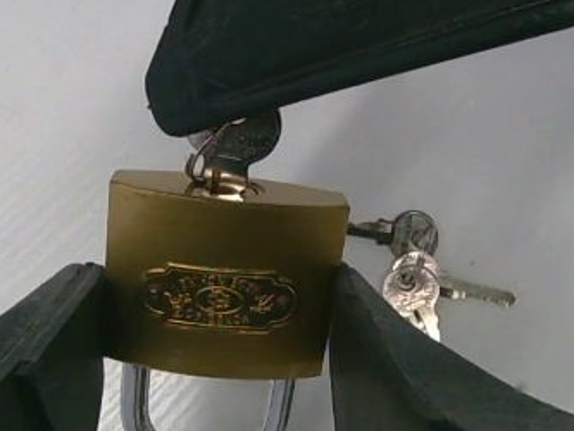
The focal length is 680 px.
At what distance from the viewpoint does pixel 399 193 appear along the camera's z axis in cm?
25.1

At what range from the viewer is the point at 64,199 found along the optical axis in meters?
0.25

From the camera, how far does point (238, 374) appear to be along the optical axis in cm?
13.1

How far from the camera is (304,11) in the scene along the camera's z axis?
0.11 m

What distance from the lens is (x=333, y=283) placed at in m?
0.14

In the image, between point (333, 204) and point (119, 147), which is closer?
point (333, 204)

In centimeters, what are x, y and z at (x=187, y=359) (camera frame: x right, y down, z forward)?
(-1.9, 2.7, 12.4)

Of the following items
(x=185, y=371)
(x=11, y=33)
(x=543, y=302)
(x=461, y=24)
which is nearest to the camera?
(x=461, y=24)

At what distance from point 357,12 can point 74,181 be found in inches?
6.84

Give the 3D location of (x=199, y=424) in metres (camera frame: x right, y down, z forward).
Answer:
(-0.031, 0.073, 0.236)

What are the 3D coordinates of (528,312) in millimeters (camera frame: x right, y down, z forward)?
(84, 34, 242)

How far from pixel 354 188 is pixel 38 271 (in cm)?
12.1

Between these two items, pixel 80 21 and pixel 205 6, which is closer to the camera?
pixel 205 6

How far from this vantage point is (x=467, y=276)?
9.66 inches

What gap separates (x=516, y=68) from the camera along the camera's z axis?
0.26 metres

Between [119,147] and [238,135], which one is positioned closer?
[238,135]

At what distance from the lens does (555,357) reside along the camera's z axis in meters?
0.24

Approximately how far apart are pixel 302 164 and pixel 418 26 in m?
0.15

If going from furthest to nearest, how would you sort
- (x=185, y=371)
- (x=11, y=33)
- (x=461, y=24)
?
(x=11, y=33) → (x=185, y=371) → (x=461, y=24)

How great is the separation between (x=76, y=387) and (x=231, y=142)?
0.06 meters

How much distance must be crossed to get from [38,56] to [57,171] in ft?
0.16

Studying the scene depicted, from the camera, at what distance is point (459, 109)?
0.843 ft

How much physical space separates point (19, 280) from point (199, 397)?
80 mm
